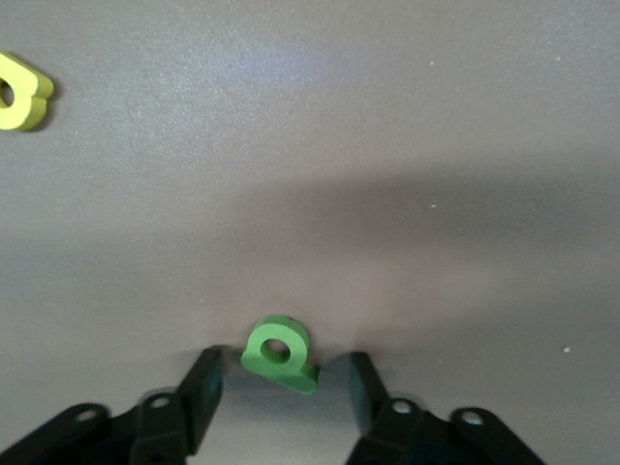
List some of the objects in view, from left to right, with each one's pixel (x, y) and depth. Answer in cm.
1. yellow foam letter: [32, 89]; 13.0 cm
2. green foam letter: [293, 370]; 14.6 cm

